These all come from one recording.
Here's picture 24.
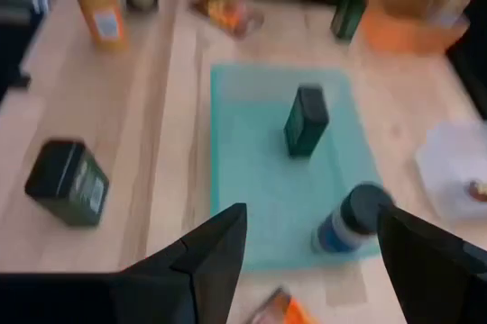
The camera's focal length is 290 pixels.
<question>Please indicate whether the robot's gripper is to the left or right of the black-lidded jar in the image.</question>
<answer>left</answer>
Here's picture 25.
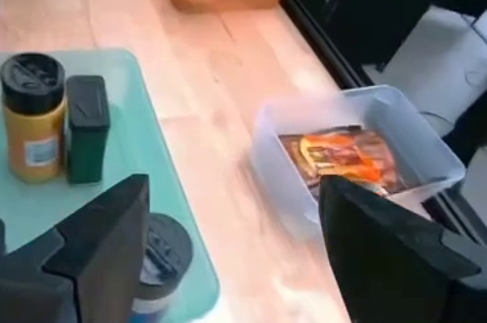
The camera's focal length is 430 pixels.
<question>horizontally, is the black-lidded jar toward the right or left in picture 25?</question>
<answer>left</answer>
